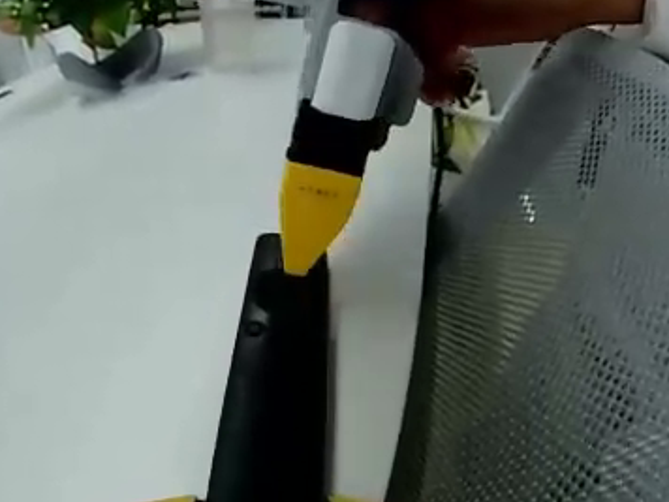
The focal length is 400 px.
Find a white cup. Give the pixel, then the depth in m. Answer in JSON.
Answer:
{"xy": [230, 29], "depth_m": 0.517}

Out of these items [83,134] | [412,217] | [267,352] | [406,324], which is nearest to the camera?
[267,352]

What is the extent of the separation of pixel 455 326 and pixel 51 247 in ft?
0.822

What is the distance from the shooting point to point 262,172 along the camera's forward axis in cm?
29.6

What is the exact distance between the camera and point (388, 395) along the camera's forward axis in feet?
0.507

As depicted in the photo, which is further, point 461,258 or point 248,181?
point 248,181

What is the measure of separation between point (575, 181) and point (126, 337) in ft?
0.710

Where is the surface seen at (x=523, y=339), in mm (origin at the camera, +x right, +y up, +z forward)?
(78, -33, 146)

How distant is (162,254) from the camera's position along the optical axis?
0.701 feet

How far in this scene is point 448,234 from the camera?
234 millimetres

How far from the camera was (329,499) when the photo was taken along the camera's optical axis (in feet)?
0.349

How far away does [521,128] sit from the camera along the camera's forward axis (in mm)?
194

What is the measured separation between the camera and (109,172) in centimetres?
29.6

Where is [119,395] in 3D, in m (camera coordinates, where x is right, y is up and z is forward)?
(-0.089, -0.060, 0.141)

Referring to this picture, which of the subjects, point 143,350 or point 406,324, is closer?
point 143,350

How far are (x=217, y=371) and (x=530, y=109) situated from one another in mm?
206

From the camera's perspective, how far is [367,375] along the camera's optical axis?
0.533 feet

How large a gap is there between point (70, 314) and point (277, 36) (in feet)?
2.987
